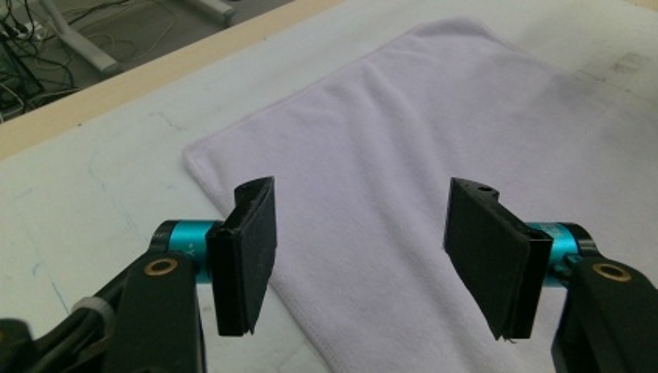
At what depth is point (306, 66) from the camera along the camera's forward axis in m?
0.342

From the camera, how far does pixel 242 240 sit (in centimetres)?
7.3

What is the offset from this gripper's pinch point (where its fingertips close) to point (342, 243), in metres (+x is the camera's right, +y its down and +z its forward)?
(-0.001, 0.030, 0.112)

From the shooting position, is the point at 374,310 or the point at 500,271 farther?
the point at 374,310

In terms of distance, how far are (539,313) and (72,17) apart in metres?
2.108

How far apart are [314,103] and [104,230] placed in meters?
0.192

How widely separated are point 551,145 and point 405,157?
0.125m

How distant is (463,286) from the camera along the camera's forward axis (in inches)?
8.23

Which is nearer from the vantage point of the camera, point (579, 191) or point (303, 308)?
point (303, 308)

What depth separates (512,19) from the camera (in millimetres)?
404

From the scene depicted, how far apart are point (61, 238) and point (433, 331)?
0.810 feet

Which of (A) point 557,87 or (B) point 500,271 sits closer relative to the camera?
(B) point 500,271

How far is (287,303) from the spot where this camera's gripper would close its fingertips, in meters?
0.113

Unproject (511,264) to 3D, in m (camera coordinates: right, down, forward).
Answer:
(0.039, 0.017, 0.073)

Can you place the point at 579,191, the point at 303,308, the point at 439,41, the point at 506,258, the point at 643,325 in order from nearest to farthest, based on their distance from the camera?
the point at 643,325, the point at 506,258, the point at 303,308, the point at 579,191, the point at 439,41

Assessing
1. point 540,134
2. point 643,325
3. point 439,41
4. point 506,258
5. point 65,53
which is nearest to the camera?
point 643,325

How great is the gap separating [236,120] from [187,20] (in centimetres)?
158.3

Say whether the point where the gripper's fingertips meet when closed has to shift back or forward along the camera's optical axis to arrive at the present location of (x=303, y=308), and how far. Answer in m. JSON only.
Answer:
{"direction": "forward", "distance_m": 0.086}

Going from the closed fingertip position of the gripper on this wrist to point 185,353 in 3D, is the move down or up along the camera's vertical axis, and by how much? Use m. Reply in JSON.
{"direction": "down", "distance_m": 0.017}

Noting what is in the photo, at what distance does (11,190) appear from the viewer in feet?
0.811

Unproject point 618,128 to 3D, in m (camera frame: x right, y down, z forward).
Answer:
(0.251, -0.051, 0.290)

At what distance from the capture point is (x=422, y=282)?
0.690 feet

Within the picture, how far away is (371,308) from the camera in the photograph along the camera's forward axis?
0.656ft

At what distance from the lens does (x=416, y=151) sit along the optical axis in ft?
0.900

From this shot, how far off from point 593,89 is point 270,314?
1.184 feet

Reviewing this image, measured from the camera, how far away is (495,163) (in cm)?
26.8

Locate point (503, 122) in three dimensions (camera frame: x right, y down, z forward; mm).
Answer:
(154, -57, 296)
